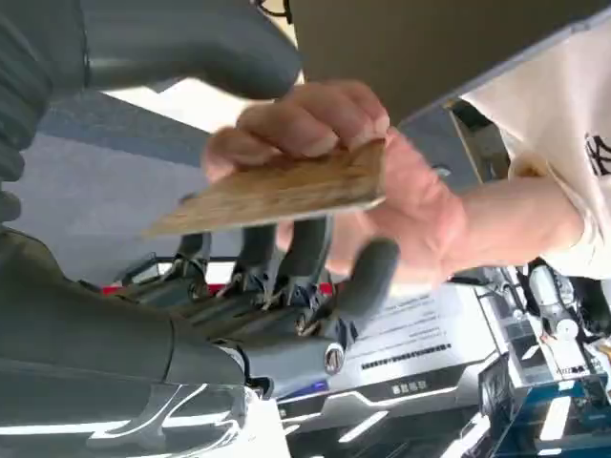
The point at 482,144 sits 3.062m from the camera.
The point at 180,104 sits 0.539m from the camera.
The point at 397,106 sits 0.206m from the camera.
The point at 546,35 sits 0.171m from the camera.
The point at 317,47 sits 0.257m from the camera.
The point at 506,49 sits 0.179m from the camera.
